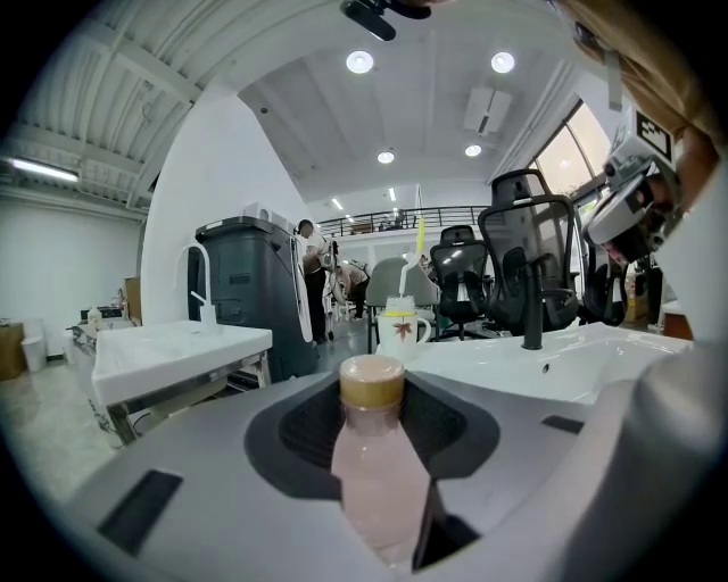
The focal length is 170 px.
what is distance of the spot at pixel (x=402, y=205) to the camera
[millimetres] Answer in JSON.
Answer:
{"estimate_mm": 6549}
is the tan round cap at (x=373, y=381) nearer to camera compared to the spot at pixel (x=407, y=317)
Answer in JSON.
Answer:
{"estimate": true}
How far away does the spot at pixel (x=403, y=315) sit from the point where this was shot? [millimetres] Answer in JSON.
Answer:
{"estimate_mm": 302}
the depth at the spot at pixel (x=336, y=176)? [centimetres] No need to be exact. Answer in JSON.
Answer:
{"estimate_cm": 574}
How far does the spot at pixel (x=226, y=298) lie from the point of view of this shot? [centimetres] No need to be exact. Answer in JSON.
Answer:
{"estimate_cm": 74}
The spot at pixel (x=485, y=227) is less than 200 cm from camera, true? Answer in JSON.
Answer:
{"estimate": true}
